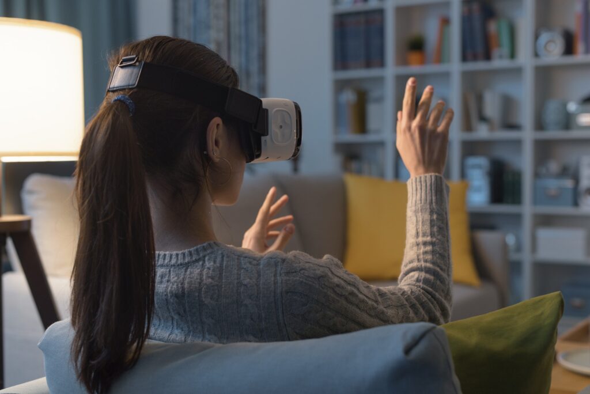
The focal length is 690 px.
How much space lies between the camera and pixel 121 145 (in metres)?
0.73

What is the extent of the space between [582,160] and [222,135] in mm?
3017

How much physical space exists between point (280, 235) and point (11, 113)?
0.68 metres

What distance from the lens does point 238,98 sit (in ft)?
2.76

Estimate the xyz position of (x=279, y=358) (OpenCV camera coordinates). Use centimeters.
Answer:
(-1, 14, 59)

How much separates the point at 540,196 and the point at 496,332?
2952 mm

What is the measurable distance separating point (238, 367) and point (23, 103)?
1.10 m

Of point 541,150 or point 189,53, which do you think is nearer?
point 189,53

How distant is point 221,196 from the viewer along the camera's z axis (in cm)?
91

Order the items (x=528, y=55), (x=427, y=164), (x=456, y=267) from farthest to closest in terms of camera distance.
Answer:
(x=528, y=55) → (x=456, y=267) → (x=427, y=164)

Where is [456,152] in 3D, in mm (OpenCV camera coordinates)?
(854, -237, 3646)

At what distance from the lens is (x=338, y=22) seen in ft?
12.7

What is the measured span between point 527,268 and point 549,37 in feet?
3.83

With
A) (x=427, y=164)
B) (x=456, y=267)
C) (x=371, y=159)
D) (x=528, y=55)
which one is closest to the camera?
(x=427, y=164)

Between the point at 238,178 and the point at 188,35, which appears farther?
the point at 188,35

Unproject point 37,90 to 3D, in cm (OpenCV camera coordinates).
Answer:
(-56, -23, 151)

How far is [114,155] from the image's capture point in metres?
0.73

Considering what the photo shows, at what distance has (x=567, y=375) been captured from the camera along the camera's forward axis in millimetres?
1342

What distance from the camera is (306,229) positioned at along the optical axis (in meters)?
2.73

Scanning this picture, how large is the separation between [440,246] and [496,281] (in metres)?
1.89

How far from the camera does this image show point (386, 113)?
3875 mm

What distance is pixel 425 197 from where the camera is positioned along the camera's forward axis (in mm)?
1030

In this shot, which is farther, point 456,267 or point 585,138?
point 585,138
